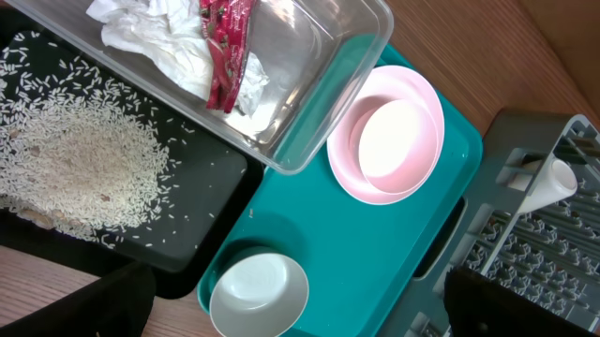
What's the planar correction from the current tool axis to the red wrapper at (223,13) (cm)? 7.3 cm left, then 7.9 cm up
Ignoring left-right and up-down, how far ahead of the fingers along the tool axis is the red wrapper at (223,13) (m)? 0.248 m
